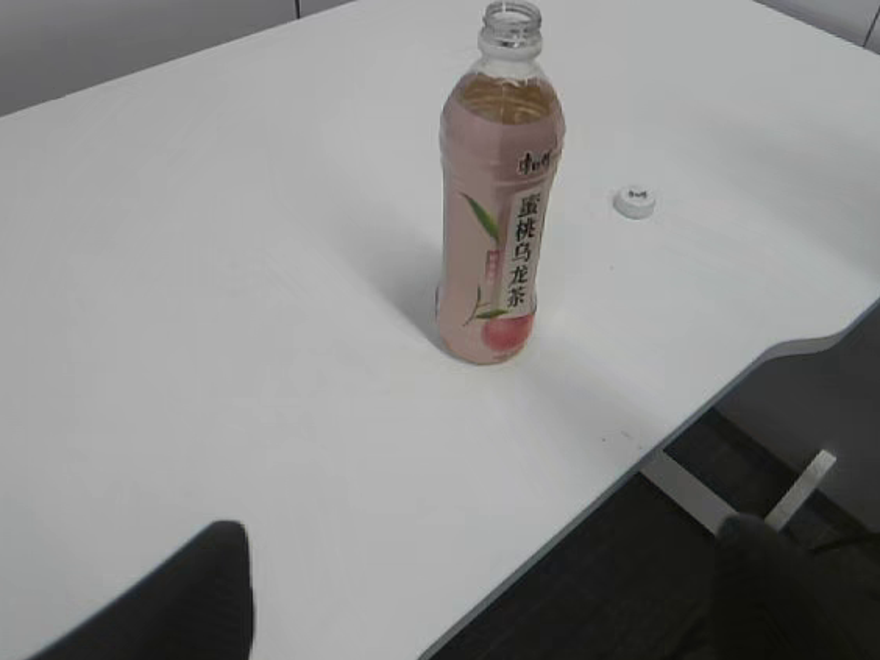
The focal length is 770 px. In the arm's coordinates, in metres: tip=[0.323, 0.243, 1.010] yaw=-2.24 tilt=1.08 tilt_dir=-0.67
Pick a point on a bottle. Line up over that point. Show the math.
Bottle: at (501, 203)
Spot straight below the gripper: below the image
Error right in the image ≈ 0.014 m
Error up in the image ≈ 0.247 m
Image right, in the arm's axes = (cos(yaw), sin(yaw)) = (cos(-2.24), sin(-2.24)) = (-0.620, -0.784)
Image up, in the arm's axes = (-sin(yaw), cos(yaw)) = (0.784, -0.620)
Move = error right × image right + error up × image up = 0.014 × (-0.620, -0.784) + 0.247 × (0.784, -0.620) = (0.185, -0.164) m
Goal = tip + move = (0.323, 0.243) + (0.185, -0.164) = (0.508, 0.079) m
Length of the move = √(0.185² + (-0.164)²) = 0.247 m
Lined up to begin with (within 0.02 m)? 0.247 ≥ 0.02, so no
